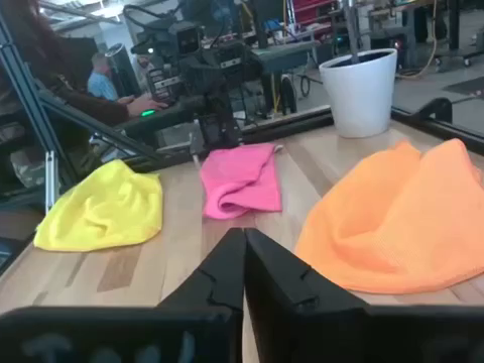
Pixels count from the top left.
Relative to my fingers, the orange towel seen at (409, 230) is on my right.
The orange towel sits thirty centimetres from the camera.
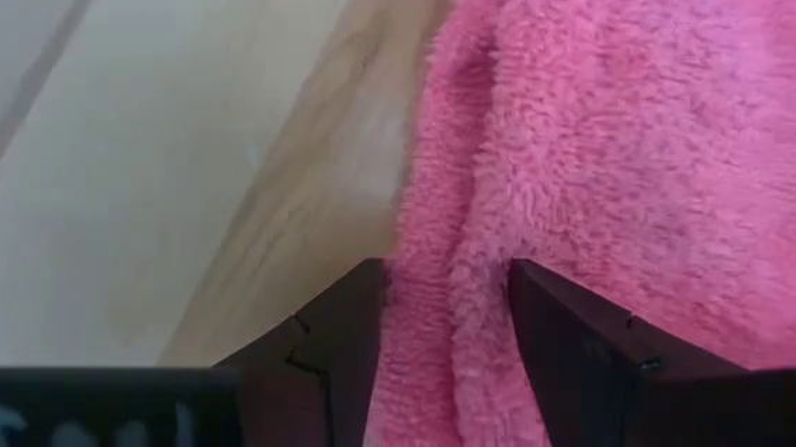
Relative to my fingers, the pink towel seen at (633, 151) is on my right.
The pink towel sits eleven centimetres from the camera.
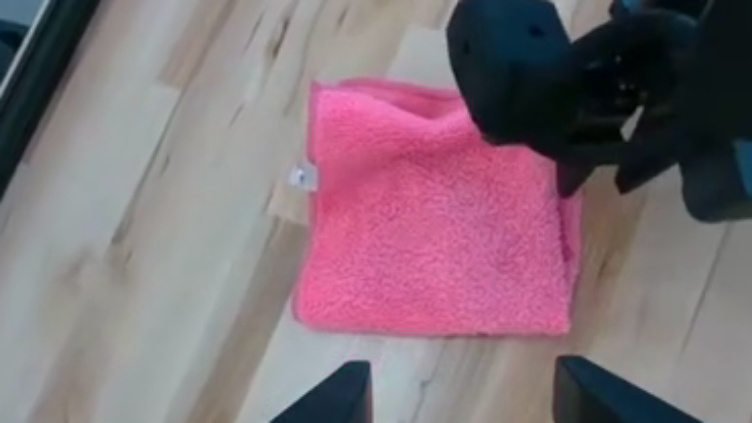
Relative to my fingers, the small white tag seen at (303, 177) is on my left.
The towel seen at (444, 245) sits thirty-seven centimetres from the camera.
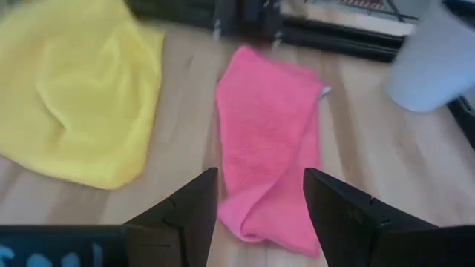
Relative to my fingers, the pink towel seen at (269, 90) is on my right.
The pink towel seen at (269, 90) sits thirty-five centimetres from the camera.
